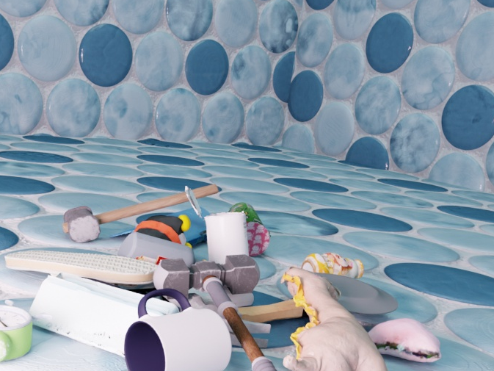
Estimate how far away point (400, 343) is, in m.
0.899
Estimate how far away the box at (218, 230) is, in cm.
125.0
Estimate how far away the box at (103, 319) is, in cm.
86.8
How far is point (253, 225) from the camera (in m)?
1.415
